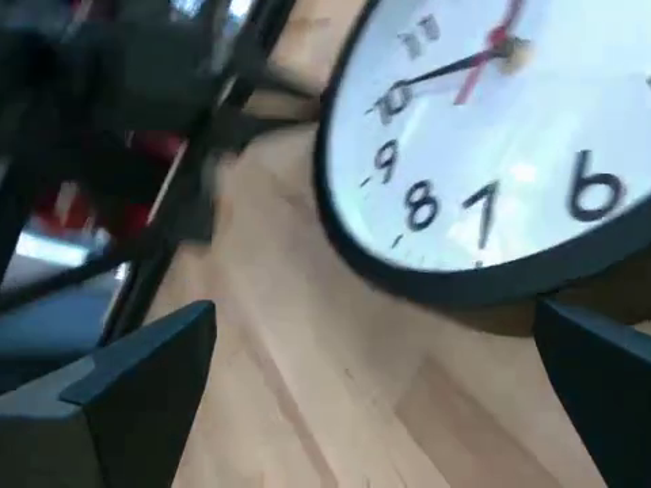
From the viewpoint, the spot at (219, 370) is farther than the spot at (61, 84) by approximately 0.10 meters.
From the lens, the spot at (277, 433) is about 0.24 meters away.
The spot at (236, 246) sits 0.36 meters from the camera.
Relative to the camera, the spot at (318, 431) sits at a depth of 0.21 meters.
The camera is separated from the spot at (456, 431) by 0.16 meters.
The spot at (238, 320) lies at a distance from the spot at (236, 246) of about 0.07 meters.
